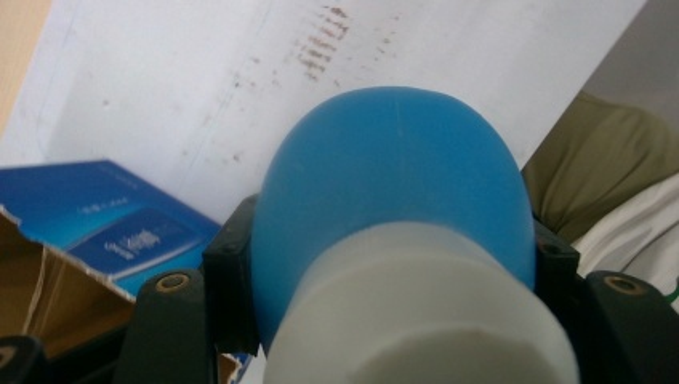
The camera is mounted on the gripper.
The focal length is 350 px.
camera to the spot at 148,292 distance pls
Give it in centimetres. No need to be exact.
Approximately 7 cm.
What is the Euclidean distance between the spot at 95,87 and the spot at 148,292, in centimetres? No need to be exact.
Around 41 cm.
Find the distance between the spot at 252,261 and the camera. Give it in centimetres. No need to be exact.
The camera is 8 cm from the spot at 252,261.
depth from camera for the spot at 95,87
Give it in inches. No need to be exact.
Its depth is about 15 in.
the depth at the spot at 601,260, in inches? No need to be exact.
Somewhere near 17 in.
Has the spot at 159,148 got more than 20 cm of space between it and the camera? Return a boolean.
True
